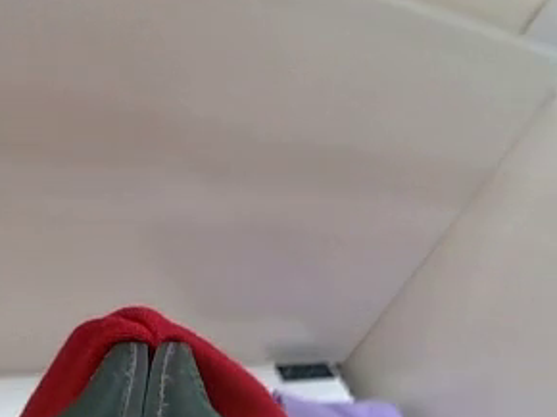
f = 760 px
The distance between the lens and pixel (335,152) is 88.2 cm.
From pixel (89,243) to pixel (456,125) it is 46.5 cm.
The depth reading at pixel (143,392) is 10.9 cm.
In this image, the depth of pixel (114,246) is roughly 80.9 cm.
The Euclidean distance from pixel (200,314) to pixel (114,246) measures 19.5 cm.
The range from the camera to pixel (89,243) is 78.9 cm.
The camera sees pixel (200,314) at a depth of 96.1 cm.
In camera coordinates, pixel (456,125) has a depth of 95.5 cm.
